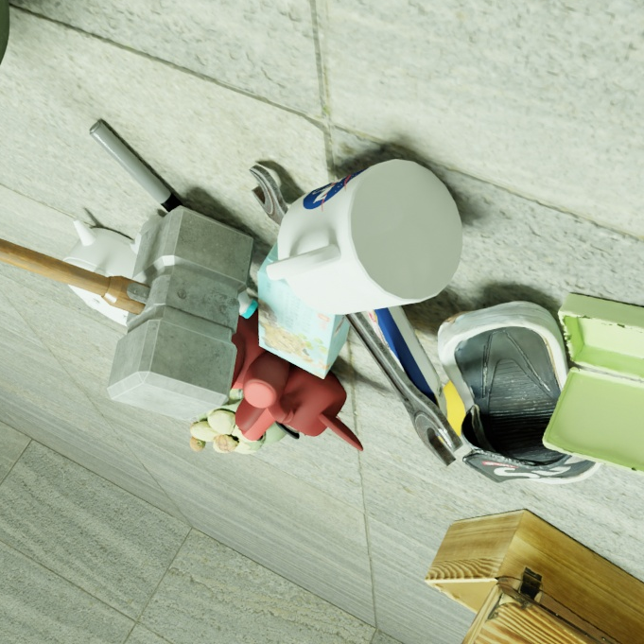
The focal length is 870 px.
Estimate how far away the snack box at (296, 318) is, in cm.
78.7
